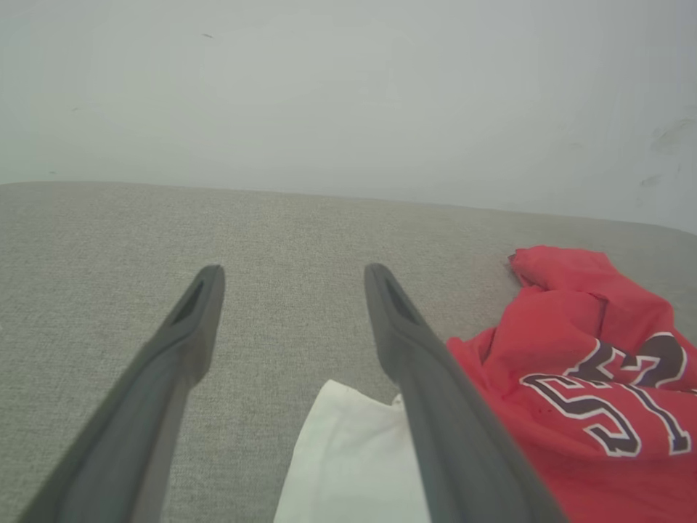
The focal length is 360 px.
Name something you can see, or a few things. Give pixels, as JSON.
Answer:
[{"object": "garment", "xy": [608, 378]}]

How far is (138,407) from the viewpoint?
0.196ft

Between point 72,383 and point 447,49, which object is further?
point 447,49

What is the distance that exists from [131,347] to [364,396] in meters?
0.15

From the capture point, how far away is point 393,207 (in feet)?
1.52

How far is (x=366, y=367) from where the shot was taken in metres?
0.24

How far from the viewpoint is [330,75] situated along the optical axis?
1.758ft

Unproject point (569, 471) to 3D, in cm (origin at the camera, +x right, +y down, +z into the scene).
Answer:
(11.8, 11.2, 20.2)

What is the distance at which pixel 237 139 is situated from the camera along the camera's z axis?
563mm

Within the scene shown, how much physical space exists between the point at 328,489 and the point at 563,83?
700mm

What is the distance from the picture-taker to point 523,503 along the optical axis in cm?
5.3

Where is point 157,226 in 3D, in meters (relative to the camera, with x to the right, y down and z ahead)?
(-0.189, -0.034, 0.334)

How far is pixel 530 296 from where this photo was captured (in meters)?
0.27

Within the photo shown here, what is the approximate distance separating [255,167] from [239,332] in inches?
16.52

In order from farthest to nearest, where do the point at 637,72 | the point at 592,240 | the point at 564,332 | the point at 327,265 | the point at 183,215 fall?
the point at 637,72
the point at 592,240
the point at 183,215
the point at 327,265
the point at 564,332

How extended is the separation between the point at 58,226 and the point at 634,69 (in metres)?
0.88

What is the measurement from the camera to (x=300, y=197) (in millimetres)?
454

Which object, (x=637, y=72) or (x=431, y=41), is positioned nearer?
(x=431, y=41)
